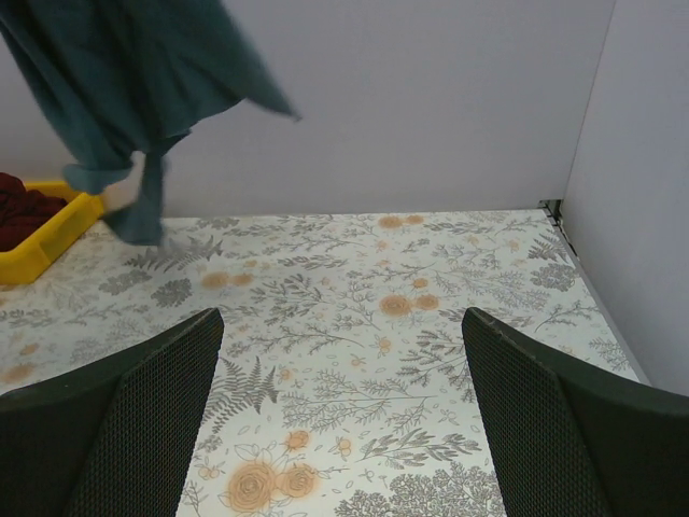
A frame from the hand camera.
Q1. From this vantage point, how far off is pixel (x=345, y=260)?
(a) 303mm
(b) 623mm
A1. (b)

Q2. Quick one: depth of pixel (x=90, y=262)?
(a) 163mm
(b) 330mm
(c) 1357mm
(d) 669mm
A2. (d)

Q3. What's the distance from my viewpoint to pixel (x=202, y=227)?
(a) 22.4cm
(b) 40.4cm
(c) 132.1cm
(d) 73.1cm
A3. (d)

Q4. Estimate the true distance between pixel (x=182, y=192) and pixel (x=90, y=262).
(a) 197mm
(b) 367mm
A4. (a)

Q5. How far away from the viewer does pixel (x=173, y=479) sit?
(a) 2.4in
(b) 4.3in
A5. (b)

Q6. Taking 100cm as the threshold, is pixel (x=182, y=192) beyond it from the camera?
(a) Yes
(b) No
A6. (b)

